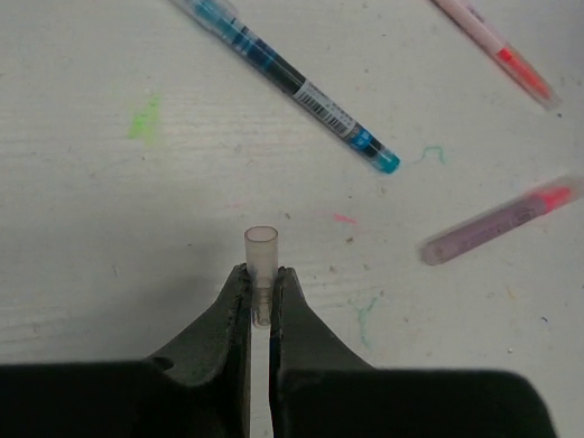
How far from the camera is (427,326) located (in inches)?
8.76

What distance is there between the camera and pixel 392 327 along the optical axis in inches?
8.44

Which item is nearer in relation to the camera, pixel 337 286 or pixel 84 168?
pixel 84 168

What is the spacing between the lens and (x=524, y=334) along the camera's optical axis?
249mm

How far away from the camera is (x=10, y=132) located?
0.151 m

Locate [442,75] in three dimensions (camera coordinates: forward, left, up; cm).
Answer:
(22.1, -7.7, 7.4)

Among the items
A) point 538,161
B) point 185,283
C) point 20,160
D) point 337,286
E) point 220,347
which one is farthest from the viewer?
point 538,161

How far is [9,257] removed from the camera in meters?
0.153

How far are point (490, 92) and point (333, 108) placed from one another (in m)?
0.102

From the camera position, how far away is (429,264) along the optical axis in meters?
0.221

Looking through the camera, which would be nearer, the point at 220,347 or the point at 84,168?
the point at 220,347

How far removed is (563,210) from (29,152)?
0.276m

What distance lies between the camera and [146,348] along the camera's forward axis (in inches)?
3.28

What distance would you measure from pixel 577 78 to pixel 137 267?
271mm

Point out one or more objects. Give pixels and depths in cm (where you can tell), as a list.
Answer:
- pinkish-purple pen [506,221]: 23.3 cm
- red pen [461,16]: 22.3 cm
- small clear pen cap [260,249]
- blue pen [266,55]: 17.7 cm

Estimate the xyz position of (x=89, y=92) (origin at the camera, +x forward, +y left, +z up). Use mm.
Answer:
(160, 75, 47)

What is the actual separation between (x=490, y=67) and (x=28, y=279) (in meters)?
0.240

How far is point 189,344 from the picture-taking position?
0.088 metres
